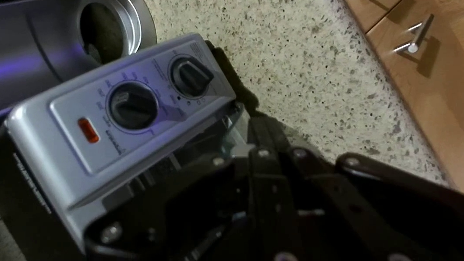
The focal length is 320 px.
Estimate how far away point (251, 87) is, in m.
0.349
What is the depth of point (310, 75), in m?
0.302
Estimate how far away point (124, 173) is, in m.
0.238
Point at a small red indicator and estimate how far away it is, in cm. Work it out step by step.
Position in the image: (85, 125)
Endpoints: (80, 118), (95, 142)
Apparent size = sqrt((95 - 80)**2 + (142 - 118)**2) = 28 px
Physical size ~ 2.1 cm
Depth = focal length * physical size / apparent size = 320 * 2.1 / 28 = 24.0 cm
